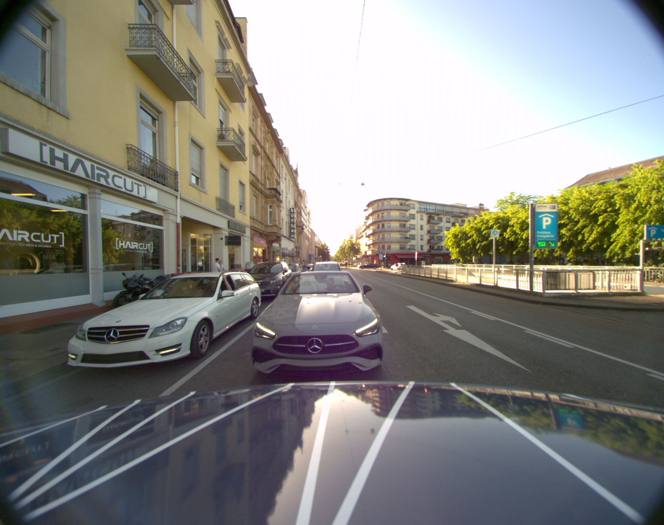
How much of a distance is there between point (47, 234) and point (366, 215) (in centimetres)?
6771

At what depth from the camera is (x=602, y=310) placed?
7444mm

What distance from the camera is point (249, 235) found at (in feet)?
62.2

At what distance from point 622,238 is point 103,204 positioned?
86.4 feet

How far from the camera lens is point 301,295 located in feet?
17.8

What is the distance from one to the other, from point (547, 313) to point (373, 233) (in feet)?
193

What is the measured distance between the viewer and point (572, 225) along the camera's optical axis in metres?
19.2

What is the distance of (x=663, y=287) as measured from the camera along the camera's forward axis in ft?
41.5

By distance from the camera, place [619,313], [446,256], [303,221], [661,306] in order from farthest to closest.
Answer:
[446,256], [303,221], [661,306], [619,313]

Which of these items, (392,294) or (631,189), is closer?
(392,294)

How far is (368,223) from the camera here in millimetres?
67773

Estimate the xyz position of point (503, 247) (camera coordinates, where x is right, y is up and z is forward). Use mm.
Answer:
(19385, 1989, 26511)

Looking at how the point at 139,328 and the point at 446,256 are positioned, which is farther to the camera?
the point at 446,256

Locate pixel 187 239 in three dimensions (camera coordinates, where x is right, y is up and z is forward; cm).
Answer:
(-833, 147, 1335)

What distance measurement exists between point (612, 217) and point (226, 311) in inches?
993

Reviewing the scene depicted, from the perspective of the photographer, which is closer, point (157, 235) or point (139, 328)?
point (139, 328)

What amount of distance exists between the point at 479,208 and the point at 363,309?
3380 inches

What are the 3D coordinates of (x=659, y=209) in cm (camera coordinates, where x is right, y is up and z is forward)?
(1775, 304, 1268)

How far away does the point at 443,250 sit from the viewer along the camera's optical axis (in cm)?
6833

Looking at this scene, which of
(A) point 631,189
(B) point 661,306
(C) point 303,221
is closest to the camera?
(B) point 661,306

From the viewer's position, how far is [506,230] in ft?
86.7

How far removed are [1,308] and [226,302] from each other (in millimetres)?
4819

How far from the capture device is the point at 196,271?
13.5 m
